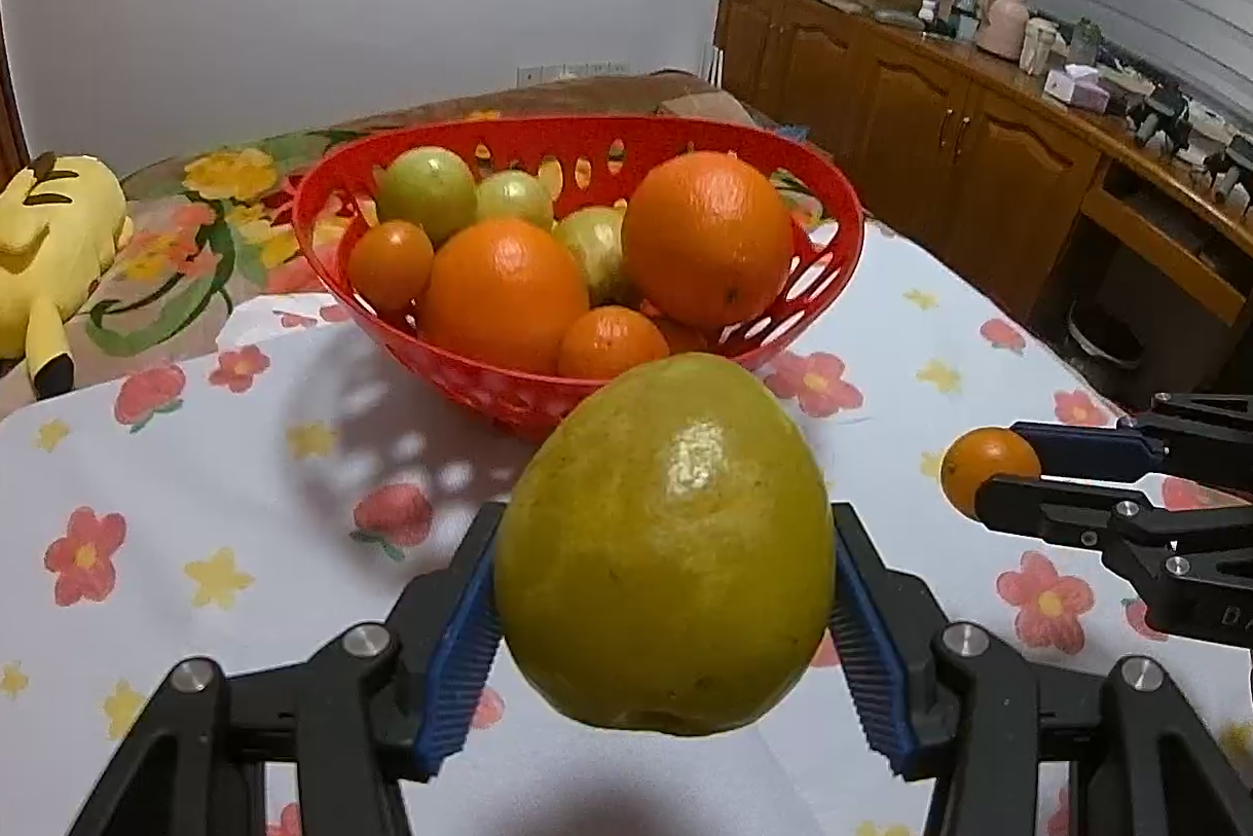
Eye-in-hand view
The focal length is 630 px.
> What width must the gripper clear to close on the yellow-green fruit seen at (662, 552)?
5.5cm
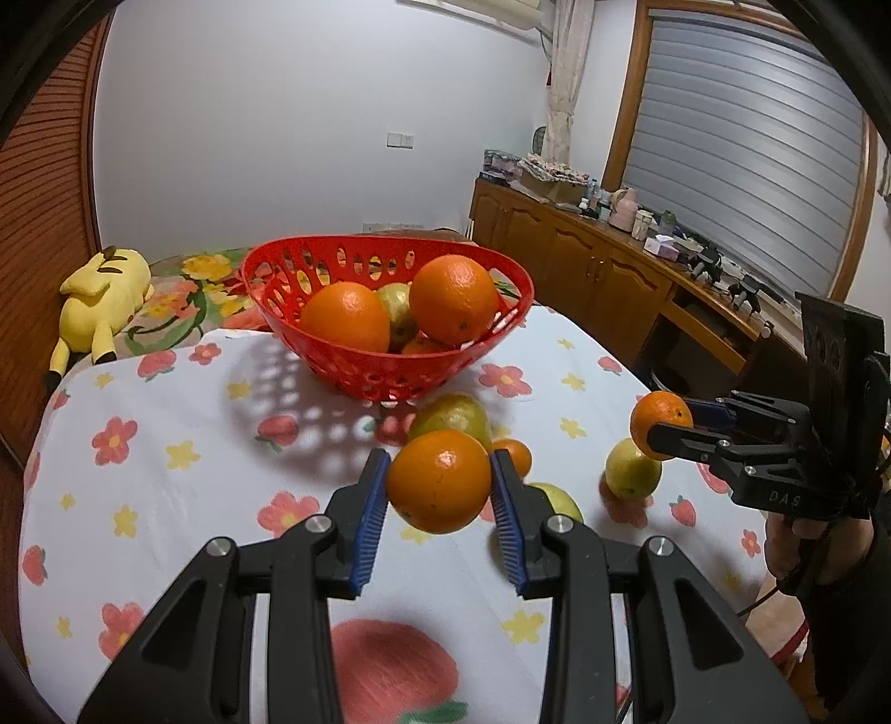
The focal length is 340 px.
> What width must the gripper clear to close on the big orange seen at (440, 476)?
3.6cm
